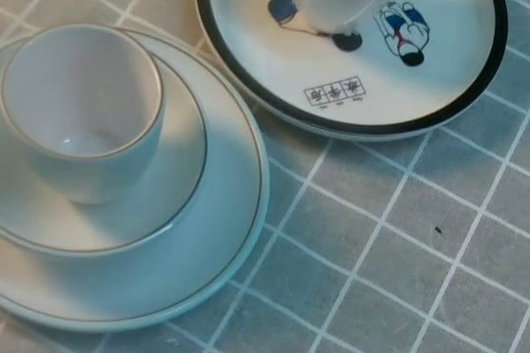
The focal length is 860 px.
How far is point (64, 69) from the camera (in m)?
0.405
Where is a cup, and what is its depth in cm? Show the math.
Pixel: (82, 93)
Edge pixels: (48, 30), (131, 190)
Size in pixels = sqrt((131 - 48)**2 + (190 - 30)**2) = 180 px
Real size ~ 8.1 cm
Distance from the camera = focal length * real size / size in pixels = 860 * 8.1 / 180 = 38.7 cm
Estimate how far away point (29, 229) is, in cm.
41.3
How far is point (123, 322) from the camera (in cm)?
42.7
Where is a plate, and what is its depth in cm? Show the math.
Pixel: (371, 85)
Edge pixels: (209, 42), (505, 42)
Size in pixels = 505 - 209 = 296 px
Real size ~ 17.9 cm
Distance from the camera = focal length * real size / size in pixels = 860 * 17.9 / 296 = 52.0 cm
